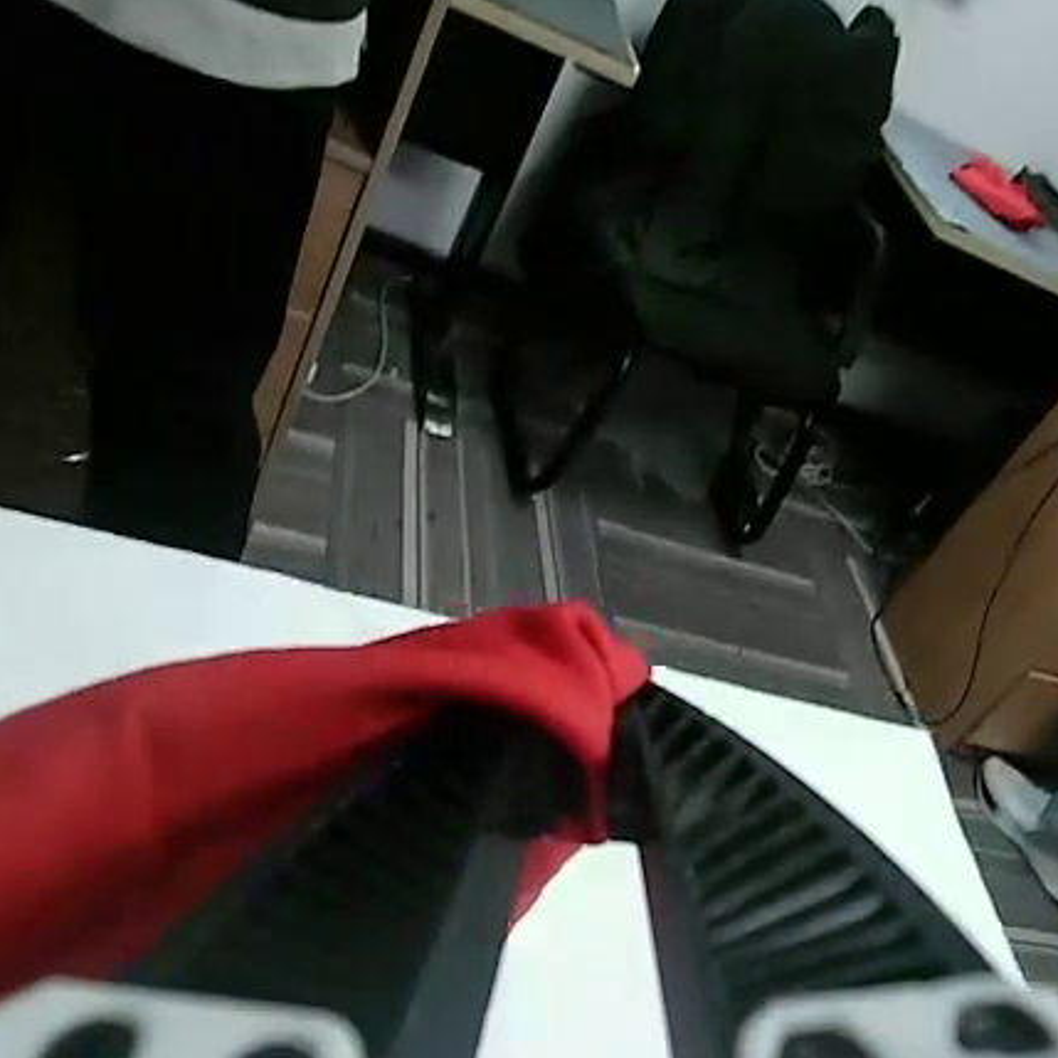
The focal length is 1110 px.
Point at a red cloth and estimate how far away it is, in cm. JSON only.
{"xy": [1002, 196], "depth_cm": 199.5}
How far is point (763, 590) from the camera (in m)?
1.94
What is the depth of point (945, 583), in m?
2.01
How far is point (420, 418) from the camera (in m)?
1.85
